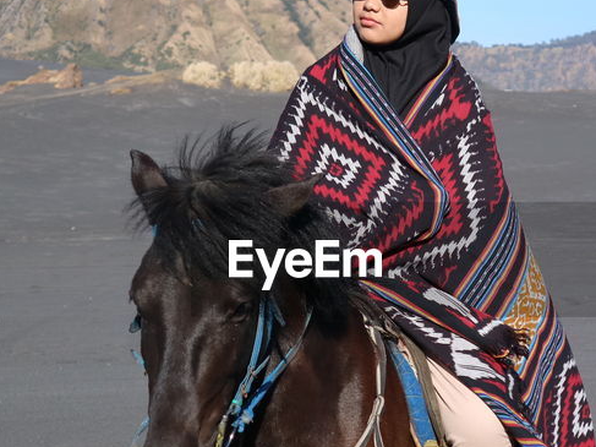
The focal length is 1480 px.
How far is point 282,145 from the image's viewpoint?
415cm

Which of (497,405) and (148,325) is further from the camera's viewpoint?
(497,405)

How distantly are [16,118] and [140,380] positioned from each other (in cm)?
2026

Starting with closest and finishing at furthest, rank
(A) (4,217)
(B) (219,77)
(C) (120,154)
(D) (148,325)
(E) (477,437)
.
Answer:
(D) (148,325)
(E) (477,437)
(A) (4,217)
(C) (120,154)
(B) (219,77)

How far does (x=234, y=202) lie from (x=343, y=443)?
29.6 inches

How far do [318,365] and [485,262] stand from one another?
29.7 inches

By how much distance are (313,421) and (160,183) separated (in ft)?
2.39

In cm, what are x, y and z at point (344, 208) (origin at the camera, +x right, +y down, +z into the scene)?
(13, -4, 402)

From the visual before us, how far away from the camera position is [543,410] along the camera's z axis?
4.43m

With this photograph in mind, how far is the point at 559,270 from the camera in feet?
55.8

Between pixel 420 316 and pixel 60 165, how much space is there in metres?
22.1

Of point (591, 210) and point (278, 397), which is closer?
point (278, 397)

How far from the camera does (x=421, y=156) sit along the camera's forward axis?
4.07 meters

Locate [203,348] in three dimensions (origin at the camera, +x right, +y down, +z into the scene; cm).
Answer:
(-21, 28, 331)

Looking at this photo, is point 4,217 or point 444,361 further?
point 4,217

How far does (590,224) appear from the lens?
20.3 m

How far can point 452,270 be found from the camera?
14.0 ft

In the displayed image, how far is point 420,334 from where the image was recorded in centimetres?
409

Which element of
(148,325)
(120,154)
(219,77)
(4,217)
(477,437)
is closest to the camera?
(148,325)

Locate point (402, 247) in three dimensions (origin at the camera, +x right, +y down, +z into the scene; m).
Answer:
(0.29, 0.07, 4.15)

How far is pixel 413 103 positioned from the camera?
165 inches

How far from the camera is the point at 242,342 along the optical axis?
3.40 m

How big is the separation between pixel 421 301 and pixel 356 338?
318 mm
